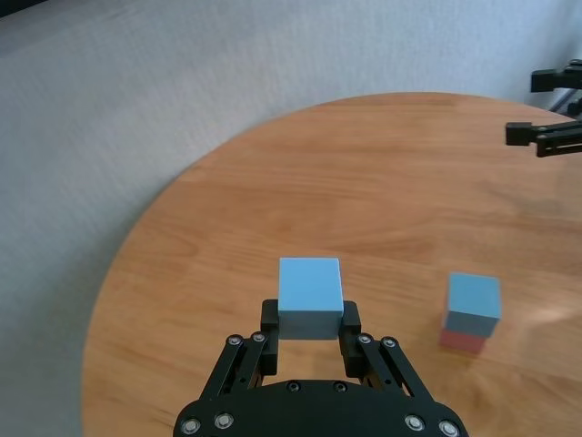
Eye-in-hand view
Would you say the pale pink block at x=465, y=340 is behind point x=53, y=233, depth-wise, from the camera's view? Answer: No.
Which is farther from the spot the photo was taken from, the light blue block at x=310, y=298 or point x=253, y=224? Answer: Point x=253, y=224.
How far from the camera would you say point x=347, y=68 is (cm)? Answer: About 63.6 cm.
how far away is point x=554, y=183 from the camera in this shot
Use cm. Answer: About 35.6 cm.
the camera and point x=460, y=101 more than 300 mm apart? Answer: Yes.
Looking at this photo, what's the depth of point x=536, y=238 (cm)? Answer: About 31.9 cm.
